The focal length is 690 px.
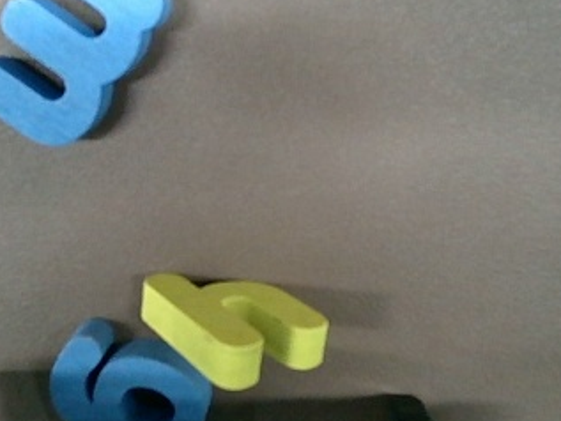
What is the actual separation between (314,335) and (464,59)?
0.055 metres

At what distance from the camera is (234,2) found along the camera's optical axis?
12.1 cm

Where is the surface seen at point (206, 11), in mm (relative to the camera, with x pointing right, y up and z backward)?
(-13, 36, -121)

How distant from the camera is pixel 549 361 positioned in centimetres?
14.1

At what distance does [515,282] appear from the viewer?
136 mm

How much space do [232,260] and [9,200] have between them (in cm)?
4.7

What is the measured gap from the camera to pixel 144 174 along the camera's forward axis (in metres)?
0.132

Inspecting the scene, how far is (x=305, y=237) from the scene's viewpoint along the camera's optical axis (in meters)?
0.135

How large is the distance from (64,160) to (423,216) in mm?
70

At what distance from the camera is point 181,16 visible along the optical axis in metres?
0.122

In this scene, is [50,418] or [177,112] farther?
[50,418]

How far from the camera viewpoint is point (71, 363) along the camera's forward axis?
0.452 ft

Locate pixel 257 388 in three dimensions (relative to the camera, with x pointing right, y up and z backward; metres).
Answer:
(-0.005, -0.037, -0.147)

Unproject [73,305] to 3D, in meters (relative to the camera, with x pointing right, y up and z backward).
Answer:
(-0.043, -0.020, -0.142)

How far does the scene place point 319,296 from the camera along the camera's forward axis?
0.139m

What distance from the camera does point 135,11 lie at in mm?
115

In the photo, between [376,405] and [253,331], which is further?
[376,405]

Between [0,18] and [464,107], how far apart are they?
0.286ft

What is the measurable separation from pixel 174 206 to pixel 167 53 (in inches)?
1.17

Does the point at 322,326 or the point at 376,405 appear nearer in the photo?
the point at 322,326
